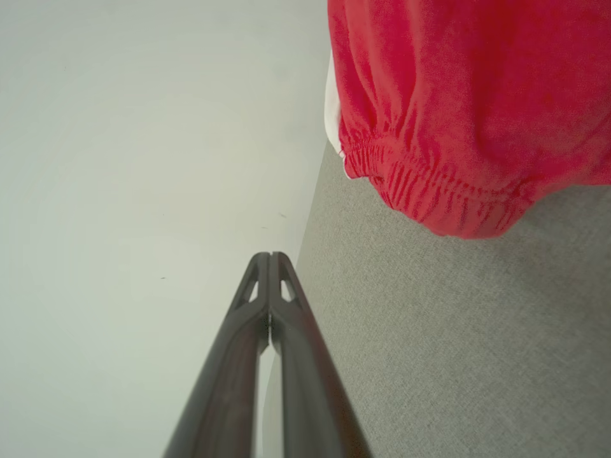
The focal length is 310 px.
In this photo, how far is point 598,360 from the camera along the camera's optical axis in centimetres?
10.9

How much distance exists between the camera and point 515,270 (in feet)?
0.456

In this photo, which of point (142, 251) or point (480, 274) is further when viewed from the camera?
point (142, 251)

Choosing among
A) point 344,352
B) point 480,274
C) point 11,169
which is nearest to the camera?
point 480,274

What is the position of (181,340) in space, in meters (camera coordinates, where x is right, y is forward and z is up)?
(-0.280, 0.690, -0.254)

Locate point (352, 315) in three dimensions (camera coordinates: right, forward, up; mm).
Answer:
(39, 271, -74)

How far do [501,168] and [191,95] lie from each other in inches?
20.19

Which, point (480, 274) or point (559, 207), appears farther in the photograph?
point (480, 274)

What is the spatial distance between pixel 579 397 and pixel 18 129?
0.710 meters

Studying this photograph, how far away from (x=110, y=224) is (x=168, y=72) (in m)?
0.312

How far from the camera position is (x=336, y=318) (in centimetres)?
30.2

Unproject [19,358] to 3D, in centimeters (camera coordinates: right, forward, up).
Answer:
(-67.3, 66.7, -30.7)

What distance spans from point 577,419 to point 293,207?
1.759 feet

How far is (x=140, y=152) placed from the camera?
0.528 meters

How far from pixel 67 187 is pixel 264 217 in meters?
0.367

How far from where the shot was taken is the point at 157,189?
22.32 inches

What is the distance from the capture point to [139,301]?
26.59 inches

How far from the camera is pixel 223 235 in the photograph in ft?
2.084

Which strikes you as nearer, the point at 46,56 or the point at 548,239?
the point at 548,239

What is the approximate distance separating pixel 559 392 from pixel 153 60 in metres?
0.574

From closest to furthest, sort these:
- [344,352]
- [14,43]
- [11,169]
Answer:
[344,352] → [14,43] → [11,169]

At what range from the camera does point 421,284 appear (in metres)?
0.192

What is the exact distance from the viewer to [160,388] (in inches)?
28.00
